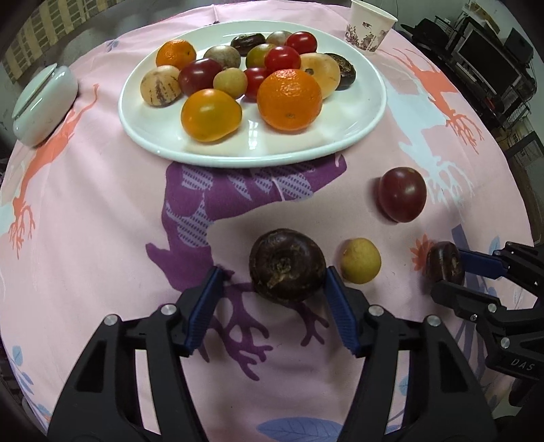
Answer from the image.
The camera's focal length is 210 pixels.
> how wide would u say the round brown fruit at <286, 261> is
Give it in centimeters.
approximately 4.1 cm
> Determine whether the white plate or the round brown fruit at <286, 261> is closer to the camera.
the round brown fruit
